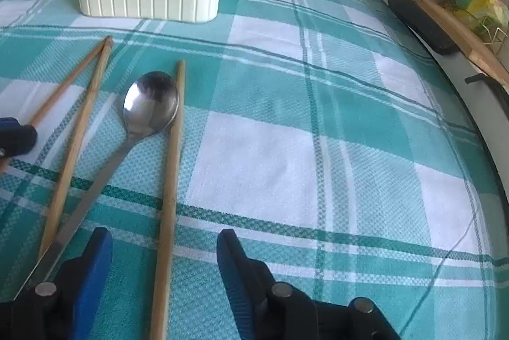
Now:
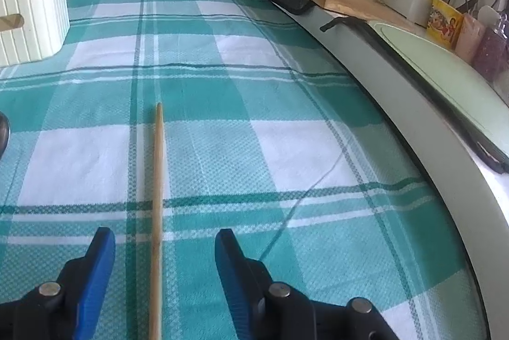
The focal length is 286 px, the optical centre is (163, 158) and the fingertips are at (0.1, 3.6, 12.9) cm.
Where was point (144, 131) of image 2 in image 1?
[328, 147]
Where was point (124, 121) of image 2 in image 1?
[306, 127]
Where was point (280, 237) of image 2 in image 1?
[428, 294]
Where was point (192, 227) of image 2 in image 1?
[371, 271]
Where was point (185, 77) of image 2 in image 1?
[355, 92]
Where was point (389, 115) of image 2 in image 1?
[504, 188]
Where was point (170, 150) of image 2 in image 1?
[356, 177]
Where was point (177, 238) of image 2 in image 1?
[358, 281]
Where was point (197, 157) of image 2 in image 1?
[379, 193]
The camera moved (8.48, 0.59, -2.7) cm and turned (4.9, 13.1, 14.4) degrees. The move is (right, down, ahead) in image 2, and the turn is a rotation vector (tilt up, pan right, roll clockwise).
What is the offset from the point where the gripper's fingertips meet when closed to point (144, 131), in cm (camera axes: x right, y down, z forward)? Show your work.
Match in image 1: (328, 147)
Lens distortion: too large to triangulate
Estimated depth: about 22.5 cm
Right of the camera = (x - centre x) * depth / focal length = (144 - 163) * 22.5 / 286 = -1.5 cm
Down from the camera = (y - centre y) * depth / focal length = (131 - 158) * 22.5 / 286 = -2.1 cm
Offset = (right, down, depth) - fingertips = (-1.5, -2.1, 22.5) - (0.1, 3.6, 12.9) = (-1.6, -5.7, 9.6) cm
Between the fingers? no
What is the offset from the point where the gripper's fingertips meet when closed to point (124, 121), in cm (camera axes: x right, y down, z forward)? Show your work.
Match in image 1: (306, 127)
Lens distortion: too large to triangulate
Estimated depth: about 23.4 cm
Right of the camera = (x - centre x) * depth / focal length = (124 - 163) * 23.4 / 286 = -3.2 cm
Down from the camera = (y - centre y) * depth / focal length = (121 - 158) * 23.4 / 286 = -3.0 cm
Offset = (right, down, depth) - fingertips = (-3.2, -3.0, 23.4) - (0.1, 3.6, 12.9) = (-3.3, -6.6, 10.5) cm
Between the fingers? no
